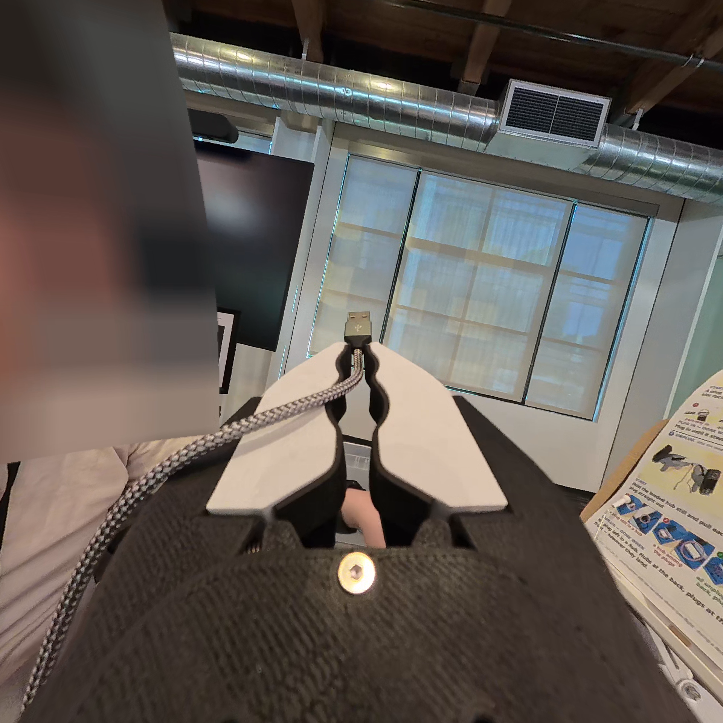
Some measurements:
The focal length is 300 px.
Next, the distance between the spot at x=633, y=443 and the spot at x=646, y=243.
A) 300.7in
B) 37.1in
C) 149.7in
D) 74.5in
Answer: D)
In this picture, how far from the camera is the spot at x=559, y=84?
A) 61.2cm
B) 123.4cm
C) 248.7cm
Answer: C)
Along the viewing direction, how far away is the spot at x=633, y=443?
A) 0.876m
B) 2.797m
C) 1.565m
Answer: B)
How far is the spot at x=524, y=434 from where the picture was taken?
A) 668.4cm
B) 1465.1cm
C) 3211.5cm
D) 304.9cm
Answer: D)
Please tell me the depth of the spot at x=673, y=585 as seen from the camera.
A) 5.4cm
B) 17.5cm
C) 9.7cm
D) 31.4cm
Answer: D)
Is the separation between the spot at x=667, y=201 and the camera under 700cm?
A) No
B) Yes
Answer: B)
